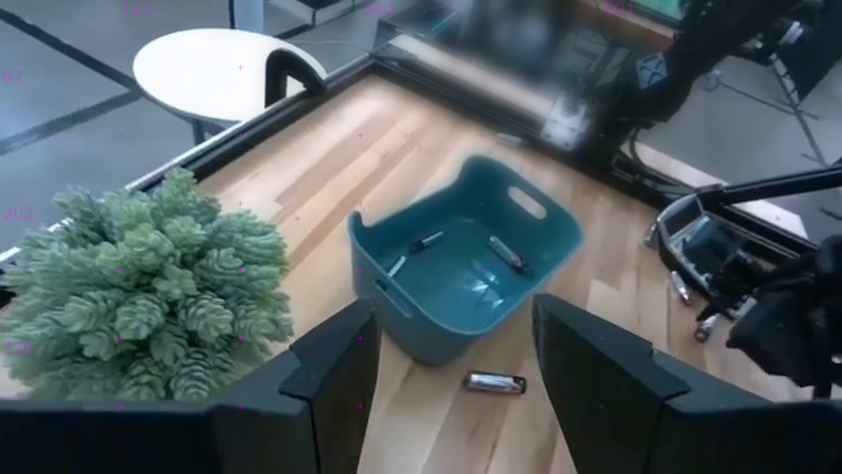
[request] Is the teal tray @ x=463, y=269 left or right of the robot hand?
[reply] Right.
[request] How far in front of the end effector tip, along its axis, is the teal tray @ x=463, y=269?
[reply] Approximately 12.2 in.
